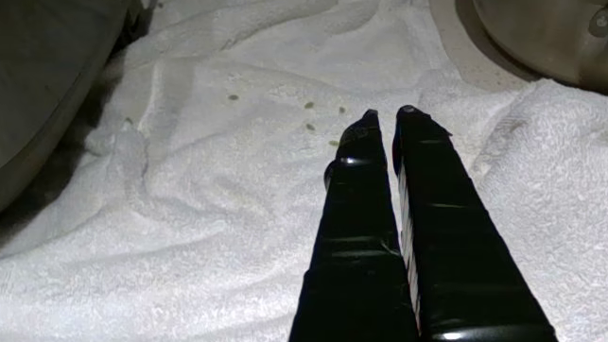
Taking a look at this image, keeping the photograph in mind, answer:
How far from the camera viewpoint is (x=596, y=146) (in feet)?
1.124

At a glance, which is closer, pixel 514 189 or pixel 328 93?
pixel 514 189

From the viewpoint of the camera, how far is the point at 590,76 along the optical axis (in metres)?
0.478

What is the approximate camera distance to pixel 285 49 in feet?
1.771

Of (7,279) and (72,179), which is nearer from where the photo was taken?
(7,279)

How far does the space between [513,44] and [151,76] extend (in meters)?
0.305

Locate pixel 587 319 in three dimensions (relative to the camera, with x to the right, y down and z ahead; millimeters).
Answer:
(151, 79, 310)

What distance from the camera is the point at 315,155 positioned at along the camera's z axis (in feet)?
1.435

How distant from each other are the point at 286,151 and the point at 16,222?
0.183 m

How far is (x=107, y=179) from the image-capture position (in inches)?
16.69

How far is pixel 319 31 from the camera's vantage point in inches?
21.89

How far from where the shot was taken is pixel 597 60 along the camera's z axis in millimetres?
464

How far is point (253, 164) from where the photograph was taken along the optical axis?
43.4 centimetres

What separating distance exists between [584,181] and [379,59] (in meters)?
0.243

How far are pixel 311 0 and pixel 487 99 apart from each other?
23.3cm

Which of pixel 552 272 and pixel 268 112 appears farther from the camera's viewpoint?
pixel 268 112

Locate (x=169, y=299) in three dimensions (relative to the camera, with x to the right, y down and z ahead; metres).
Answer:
(-0.077, 0.075, 0.364)

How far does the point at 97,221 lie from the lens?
39.7cm

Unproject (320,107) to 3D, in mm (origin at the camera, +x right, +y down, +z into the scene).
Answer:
(14, -49, 472)

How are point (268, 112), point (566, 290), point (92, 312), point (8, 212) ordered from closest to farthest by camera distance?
point (566, 290) < point (92, 312) < point (8, 212) < point (268, 112)

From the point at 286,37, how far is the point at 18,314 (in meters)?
0.316

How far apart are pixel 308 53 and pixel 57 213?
0.246 metres

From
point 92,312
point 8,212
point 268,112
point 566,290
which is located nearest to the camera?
point 566,290
